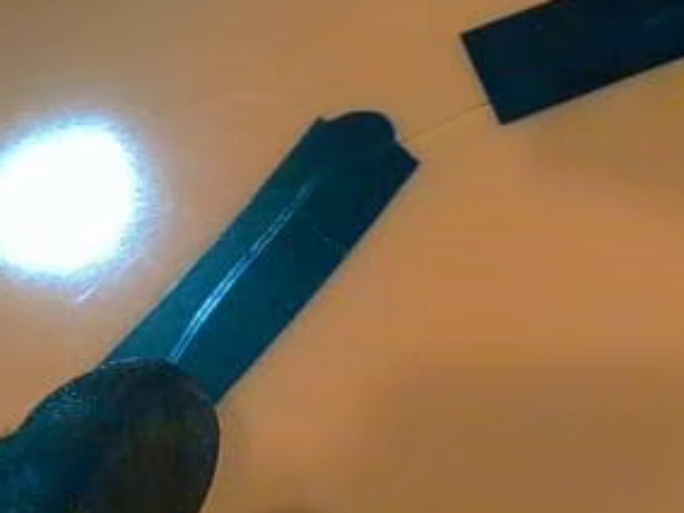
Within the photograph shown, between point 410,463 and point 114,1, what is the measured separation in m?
0.087

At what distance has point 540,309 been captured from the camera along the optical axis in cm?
11.8

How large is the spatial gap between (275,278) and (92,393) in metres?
0.048

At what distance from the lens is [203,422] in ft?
0.315

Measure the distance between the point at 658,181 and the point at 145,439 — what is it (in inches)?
2.86

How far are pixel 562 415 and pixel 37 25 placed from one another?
0.331 ft

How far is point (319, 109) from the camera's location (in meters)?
0.141

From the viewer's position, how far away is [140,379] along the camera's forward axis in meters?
0.089

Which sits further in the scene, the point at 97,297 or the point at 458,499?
the point at 97,297

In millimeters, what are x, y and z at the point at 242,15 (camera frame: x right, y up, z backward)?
(-14, 35, -152)

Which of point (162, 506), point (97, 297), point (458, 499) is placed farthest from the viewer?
point (97, 297)

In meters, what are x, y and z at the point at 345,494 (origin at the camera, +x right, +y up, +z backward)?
(0.001, -0.028, -0.114)

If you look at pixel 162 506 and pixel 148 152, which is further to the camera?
pixel 148 152

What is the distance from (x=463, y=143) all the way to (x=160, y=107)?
0.045 meters

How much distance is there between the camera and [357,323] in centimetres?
12.4

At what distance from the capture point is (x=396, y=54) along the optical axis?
143 mm

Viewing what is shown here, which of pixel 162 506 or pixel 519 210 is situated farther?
pixel 519 210

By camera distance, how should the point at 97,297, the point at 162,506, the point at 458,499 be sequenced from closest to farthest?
the point at 162,506, the point at 458,499, the point at 97,297

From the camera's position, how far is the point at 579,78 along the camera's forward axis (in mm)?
133

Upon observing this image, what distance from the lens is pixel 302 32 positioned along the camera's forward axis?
0.486 feet

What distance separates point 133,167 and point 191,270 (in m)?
0.020

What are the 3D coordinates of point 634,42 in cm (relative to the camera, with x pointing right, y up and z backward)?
(4.0, 2.9, -13.4)

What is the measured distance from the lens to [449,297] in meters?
0.123
